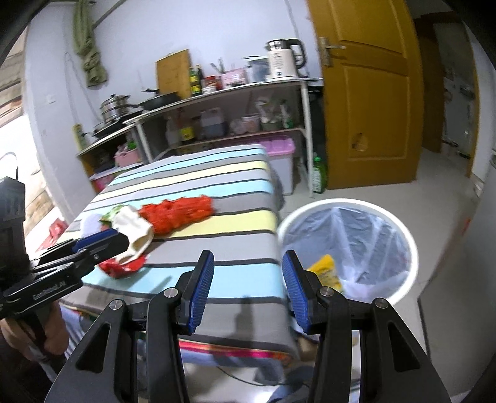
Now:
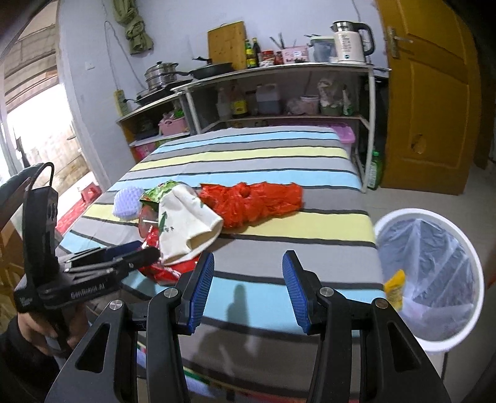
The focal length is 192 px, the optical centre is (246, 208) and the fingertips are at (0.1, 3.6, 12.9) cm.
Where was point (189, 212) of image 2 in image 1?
[133, 225]
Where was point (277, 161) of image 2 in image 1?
[204, 180]
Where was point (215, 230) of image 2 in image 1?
[149, 234]
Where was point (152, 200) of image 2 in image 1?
[108, 219]
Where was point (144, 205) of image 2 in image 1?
[103, 224]
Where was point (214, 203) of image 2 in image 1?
[148, 216]
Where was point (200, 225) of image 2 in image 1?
[140, 232]
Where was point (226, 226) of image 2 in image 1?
[157, 232]
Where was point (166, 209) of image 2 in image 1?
[118, 225]
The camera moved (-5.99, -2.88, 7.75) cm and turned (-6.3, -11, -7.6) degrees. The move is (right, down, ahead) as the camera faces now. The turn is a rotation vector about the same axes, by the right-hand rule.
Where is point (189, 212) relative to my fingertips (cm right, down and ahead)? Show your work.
In image 1: (133, 225)
Lens distortion: significant, but it mostly cancels in the depth
With the camera's turn undone = (133, 225) rotated by (6.3, 11, 7.6) degrees = (178, 192)
Disparity in y = 192 − 212 = -20 px
Pixels from centre = 192 − 208 = -16 px
Depth = (focal length × move down − pixels from centre × move ahead) ÷ disparity = (192 × (-2.88) − (-16) × 7.75) ÷ (-20) = (-552.96 − (-124)) ÷ (-20) = -428.96 ÷ (-20) = 21.4 cm
Right of the camera ≈ -6.6 cm
Down from the camera ≈ 0.5 cm
Offset = (right, down, depth) − fingertips = (-6.6, 0.5, 21.4) − (0.1, 3.6, 12.9) = (-6.7, -3.1, 8.5) cm
Would closing now pinch that exact spot? no
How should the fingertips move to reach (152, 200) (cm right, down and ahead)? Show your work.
In image 1: (108, 219)
Lens distortion: significant, but it mostly cancels in the depth
With the camera's turn undone = (108, 219) rotated by (6.3, 11, 7.6) degrees = (158, 184)
Disparity in y = 184 − 200 = -16 px
Pixels from centre = 184 − 208 = -24 px
Depth = (focal length × move down − pixels from centre × move ahead) ÷ disparity = (192 × (-2.88) − (-24) × 7.75) ÷ (-16) = (-552.96 − (-186)) ÷ (-16) = -366.96 ÷ (-16) = 22.9 cm
Right of the camera ≈ -12.4 cm
Down from the camera ≈ -1.1 cm
Offset = (right, down, depth) − fingertips = (-12.4, -1.1, 22.9) − (0.1, 3.6, 12.9) = (-12.5, -4.7, 10.0) cm
Would closing now pinch that exact spot? no
